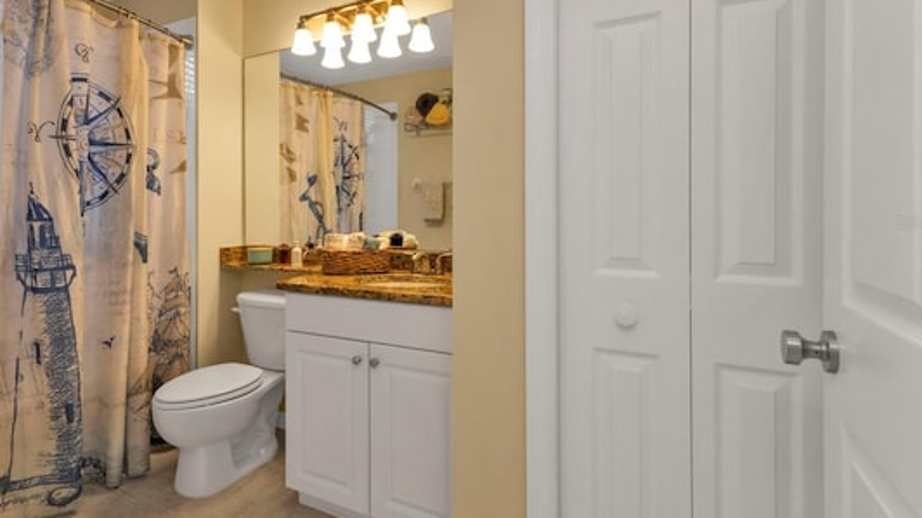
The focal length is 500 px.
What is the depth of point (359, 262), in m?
2.137
